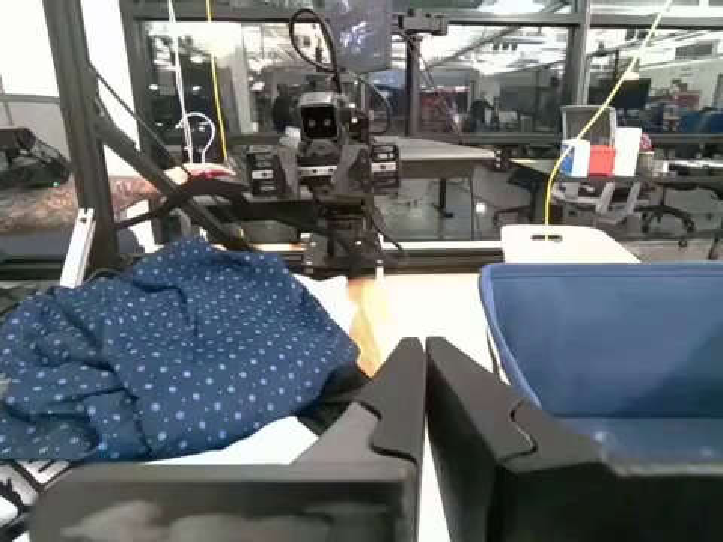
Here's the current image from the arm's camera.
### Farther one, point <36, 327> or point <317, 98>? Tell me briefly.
Point <317, 98> is farther.

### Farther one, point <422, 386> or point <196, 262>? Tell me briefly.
Point <196, 262> is farther.

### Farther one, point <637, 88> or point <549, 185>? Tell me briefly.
Point <637, 88> is farther.

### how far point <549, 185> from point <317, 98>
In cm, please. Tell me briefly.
Estimated: 214.6 cm.

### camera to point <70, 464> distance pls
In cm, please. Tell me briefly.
About 29.6 cm from the camera.

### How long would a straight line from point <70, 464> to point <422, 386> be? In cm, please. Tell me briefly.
My estimate is 30.1 cm.

